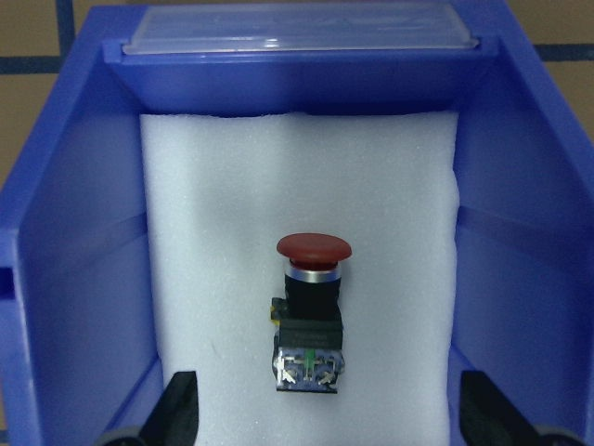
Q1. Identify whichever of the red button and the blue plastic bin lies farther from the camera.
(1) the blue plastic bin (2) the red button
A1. (2)

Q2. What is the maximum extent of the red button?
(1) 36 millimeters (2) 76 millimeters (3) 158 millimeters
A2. (1)

